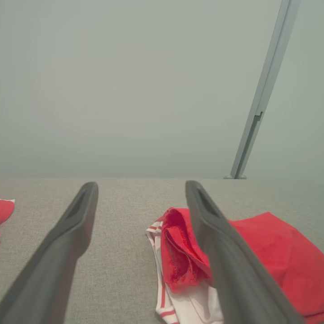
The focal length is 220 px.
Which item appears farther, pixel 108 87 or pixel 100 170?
pixel 100 170

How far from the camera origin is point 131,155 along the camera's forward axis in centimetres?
76.6

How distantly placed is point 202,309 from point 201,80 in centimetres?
66.9

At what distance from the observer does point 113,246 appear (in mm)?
270

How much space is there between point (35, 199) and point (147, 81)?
1.614ft

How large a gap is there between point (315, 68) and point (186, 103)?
50.0 cm

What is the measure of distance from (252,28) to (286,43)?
0.462 feet

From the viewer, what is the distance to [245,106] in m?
0.817

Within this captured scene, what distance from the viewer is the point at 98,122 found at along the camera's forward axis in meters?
0.693

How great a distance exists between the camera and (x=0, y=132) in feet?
2.044

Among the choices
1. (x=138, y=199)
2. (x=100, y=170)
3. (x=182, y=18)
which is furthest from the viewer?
(x=100, y=170)

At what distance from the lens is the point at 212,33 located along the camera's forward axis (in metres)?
0.690

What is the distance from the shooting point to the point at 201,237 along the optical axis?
0.083 metres

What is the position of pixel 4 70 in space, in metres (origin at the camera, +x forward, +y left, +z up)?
(0.568, 0.424, 0.250)

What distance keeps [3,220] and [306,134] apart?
105.6 centimetres

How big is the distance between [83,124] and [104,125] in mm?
67

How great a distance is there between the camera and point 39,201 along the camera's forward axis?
337 millimetres

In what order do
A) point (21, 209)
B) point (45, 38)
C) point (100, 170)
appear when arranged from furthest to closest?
point (100, 170) → point (45, 38) → point (21, 209)

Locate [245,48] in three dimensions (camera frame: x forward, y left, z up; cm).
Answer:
(73.7, -26.6, 36.4)

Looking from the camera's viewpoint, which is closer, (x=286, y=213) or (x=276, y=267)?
(x=276, y=267)

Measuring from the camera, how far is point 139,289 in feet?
0.731

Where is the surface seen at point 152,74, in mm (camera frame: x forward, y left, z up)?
(685, 30, 266)
